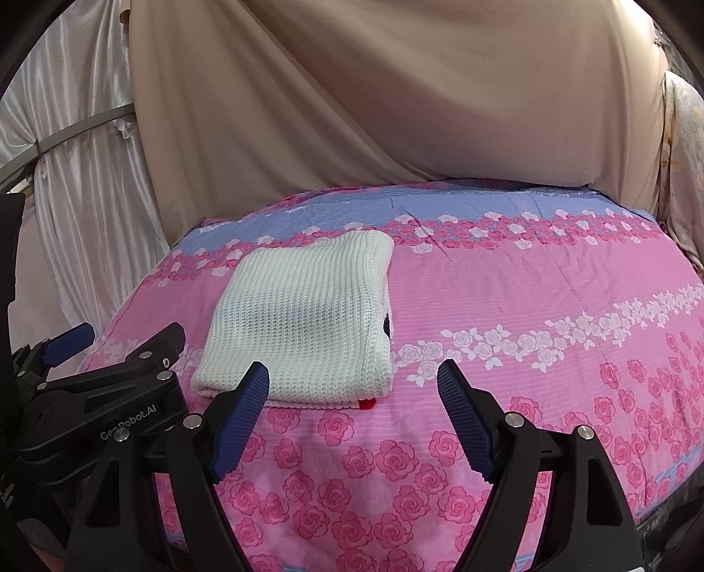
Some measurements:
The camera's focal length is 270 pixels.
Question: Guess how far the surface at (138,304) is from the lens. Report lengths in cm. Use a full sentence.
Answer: Measured from the camera, the surface at (138,304) is 47 centimeters away.

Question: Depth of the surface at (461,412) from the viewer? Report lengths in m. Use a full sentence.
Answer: The estimated depth of the surface at (461,412) from the camera is 0.09 meters.

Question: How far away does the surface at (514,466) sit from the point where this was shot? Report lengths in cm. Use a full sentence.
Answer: The distance between the lens and the surface at (514,466) is 5 centimeters.

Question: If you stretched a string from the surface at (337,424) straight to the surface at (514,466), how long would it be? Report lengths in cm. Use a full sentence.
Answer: Taking depth into account, the surface at (337,424) and the surface at (514,466) are 22 centimeters apart.

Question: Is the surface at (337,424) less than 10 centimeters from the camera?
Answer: Nope.

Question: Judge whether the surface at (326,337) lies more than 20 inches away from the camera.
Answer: Nope.

